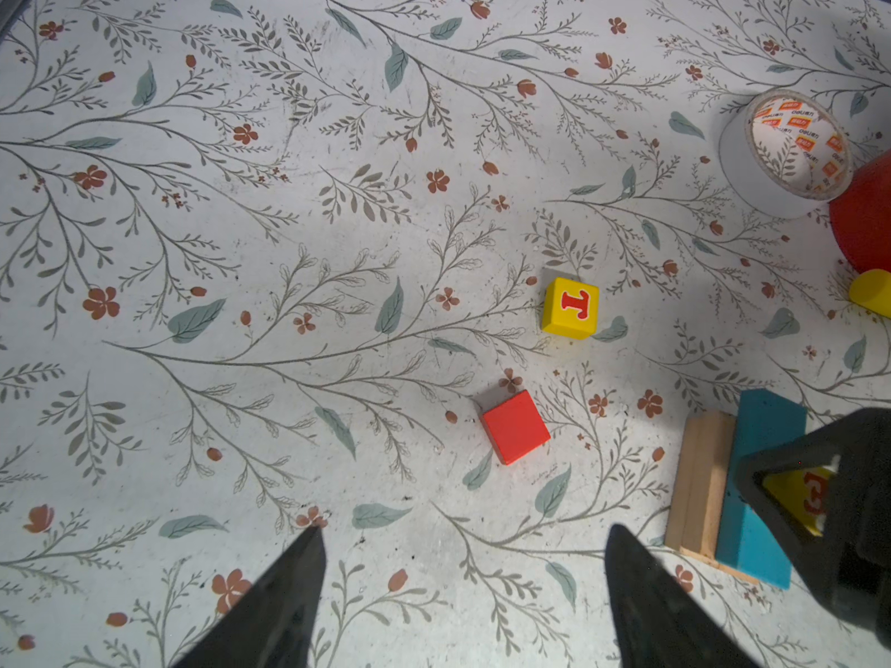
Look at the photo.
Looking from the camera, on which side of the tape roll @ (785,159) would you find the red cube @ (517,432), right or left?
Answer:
left
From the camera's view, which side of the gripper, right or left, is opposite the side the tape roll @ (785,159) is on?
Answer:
left
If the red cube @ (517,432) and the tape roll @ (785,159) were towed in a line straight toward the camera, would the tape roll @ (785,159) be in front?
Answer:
no
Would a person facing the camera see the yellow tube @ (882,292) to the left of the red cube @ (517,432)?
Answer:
yes
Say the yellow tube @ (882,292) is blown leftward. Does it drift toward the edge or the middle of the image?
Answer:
the middle
